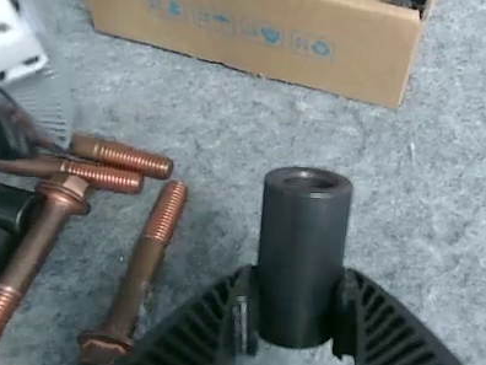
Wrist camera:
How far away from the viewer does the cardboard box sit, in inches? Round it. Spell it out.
Nine inches.

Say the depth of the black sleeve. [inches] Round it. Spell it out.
Four inches.

